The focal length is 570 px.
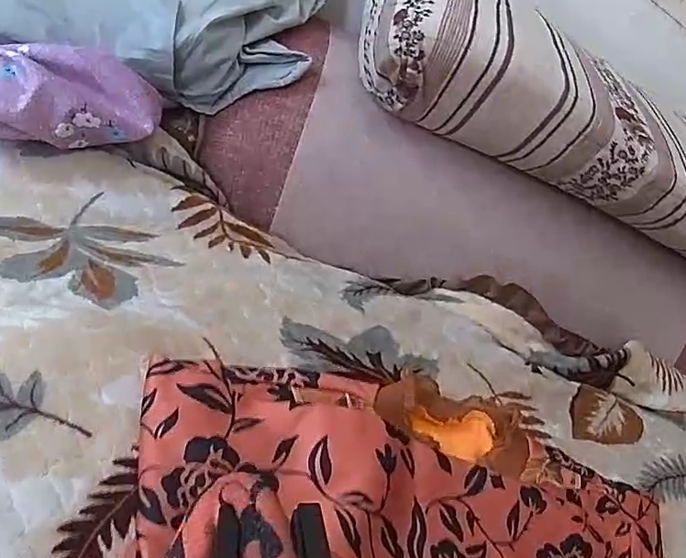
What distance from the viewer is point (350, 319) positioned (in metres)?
0.53

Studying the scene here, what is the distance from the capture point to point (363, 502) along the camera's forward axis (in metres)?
0.32

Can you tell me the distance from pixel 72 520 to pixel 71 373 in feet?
0.35

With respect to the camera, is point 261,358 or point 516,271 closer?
point 261,358

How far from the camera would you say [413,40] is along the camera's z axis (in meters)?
0.48

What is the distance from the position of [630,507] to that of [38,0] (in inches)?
30.96

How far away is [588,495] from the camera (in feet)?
1.48

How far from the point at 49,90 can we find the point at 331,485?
0.41 meters

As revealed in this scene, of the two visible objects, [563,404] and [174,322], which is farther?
[563,404]

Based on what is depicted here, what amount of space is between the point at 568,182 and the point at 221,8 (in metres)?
0.41

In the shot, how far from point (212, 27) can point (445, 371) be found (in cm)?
41.7

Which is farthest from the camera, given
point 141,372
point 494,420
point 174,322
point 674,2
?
point 674,2

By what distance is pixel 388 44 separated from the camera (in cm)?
49.6

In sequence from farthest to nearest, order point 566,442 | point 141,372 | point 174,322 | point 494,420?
point 566,442 > point 494,420 > point 174,322 > point 141,372

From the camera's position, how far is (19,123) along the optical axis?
435 mm

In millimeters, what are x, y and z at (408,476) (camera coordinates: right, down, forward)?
(48, 134, 369)

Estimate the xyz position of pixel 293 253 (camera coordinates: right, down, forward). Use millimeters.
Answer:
(-51, -27, 591)

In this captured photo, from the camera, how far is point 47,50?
47.0 cm

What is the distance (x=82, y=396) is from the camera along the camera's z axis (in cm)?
32.2

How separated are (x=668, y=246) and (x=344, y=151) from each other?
0.44m

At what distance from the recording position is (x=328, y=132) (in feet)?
1.94

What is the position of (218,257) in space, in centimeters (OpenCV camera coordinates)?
(-11.4, -2.1, 51.4)

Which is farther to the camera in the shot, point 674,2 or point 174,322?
point 674,2
